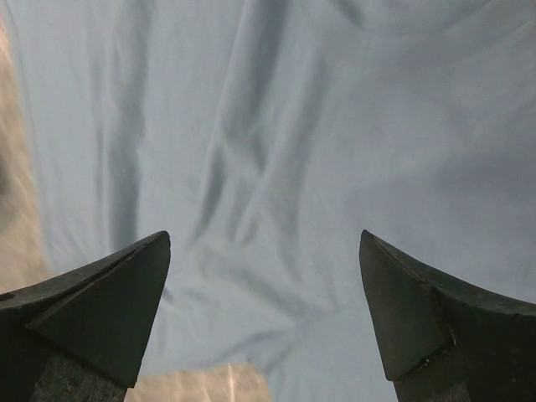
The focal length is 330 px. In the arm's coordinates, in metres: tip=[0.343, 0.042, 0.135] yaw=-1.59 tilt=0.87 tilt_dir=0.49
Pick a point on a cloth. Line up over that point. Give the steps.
Cloth: at (263, 130)
Spot straight below the gripper: (350, 203)
Offset right in the picture ≈ -0.077 m
Offset up in the picture ≈ 0.058 m
Picture right, in the arm's axes = (cos(yaw), sin(yaw)) = (cos(-1.59), sin(-1.59)) = (-0.019, -1.000)
Picture up, in the arm's axes = (-sin(yaw), cos(yaw)) = (1.000, -0.019)
Move = offset right × picture right + offset up × picture up = -0.077 × (-0.019, -1.000) + 0.058 × (1.000, -0.019) = (0.059, 0.076) m
New position = tip + move = (0.343, 0.042) + (0.059, 0.076) = (0.402, 0.118) m
Distance to move = √(0.059² + 0.076²) = 0.096 m
Lined up already (within 0.02 m)? 0.096 ≥ 0.02, so no
